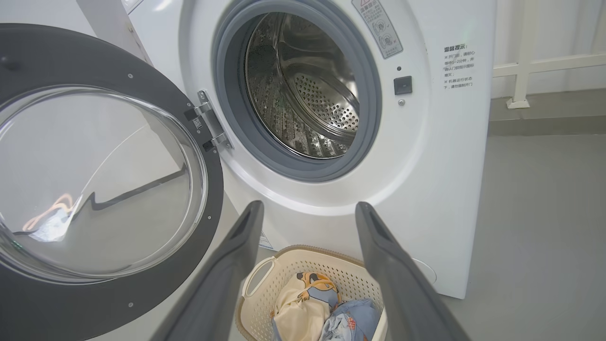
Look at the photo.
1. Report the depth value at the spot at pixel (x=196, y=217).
0.53 meters
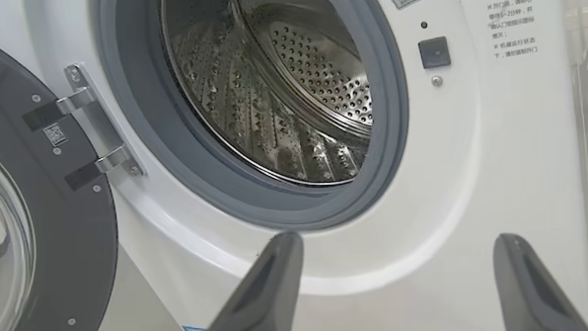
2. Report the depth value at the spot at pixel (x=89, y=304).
0.58 meters
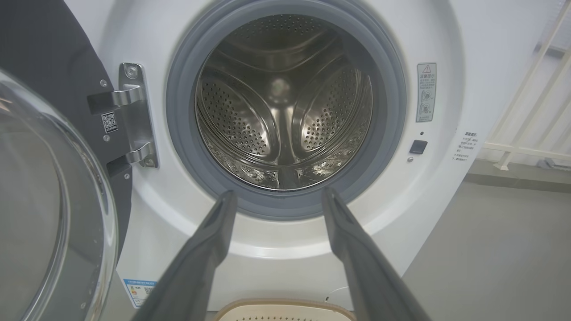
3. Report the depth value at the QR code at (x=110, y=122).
0.23 meters
